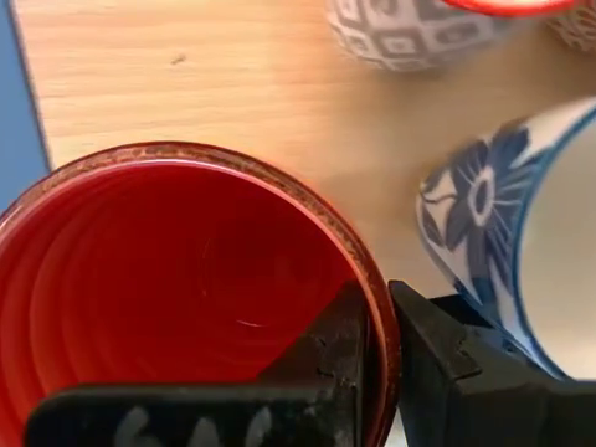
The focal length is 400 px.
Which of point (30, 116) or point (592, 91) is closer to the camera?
point (592, 91)

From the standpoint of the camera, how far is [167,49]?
18.8 cm

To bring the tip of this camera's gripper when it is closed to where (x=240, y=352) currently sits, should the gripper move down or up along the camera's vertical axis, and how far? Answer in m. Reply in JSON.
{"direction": "down", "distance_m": 0.024}

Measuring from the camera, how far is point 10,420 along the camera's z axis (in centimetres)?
9.2

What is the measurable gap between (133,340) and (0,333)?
0.035 meters

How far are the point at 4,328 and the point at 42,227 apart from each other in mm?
25

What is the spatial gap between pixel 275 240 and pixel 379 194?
2.81 inches

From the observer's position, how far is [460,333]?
71 mm

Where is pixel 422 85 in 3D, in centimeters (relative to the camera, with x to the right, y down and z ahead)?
(6.2, -6.8, 19.3)

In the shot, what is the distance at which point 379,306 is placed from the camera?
2.98 inches

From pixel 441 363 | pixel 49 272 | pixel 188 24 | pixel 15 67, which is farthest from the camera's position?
pixel 15 67

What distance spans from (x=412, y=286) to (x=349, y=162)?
0.072 metres

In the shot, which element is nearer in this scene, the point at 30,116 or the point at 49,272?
the point at 49,272

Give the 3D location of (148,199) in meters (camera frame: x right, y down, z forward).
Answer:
(-0.039, -0.006, 0.112)

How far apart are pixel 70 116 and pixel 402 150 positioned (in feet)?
0.508

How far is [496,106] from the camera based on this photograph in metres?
0.195

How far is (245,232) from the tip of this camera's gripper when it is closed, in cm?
6.0

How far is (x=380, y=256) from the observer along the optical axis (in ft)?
0.662

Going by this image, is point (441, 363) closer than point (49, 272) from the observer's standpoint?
Yes

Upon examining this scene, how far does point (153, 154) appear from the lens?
0.242ft

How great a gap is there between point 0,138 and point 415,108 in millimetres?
218

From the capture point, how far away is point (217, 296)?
5.93 inches

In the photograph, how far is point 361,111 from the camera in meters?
0.194

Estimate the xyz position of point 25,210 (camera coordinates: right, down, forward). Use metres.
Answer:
(-0.051, -0.002, 0.081)

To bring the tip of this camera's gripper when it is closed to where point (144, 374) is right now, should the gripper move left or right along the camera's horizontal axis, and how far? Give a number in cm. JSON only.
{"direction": "left", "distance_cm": 6.5}

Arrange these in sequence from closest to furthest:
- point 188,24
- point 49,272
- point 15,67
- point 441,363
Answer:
point 441,363, point 49,272, point 188,24, point 15,67

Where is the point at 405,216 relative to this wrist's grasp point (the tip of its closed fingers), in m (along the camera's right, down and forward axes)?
(0.034, -0.024, 0.093)
